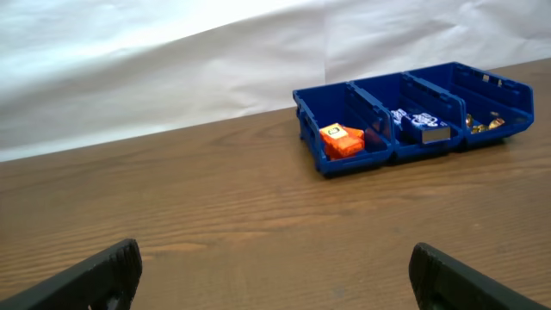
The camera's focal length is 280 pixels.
In the real scene, the point at x=427, y=271 and the point at x=323, y=258 are separated by 0.218 metres, point to point.
The estimated depth of the point at x=191, y=227 from the camera is 0.352 metres.
Looking at the point at x=168, y=71 and the point at x=427, y=271, the one further back is the point at x=168, y=71.
The depth of the point at x=269, y=197 is 0.380 metres.
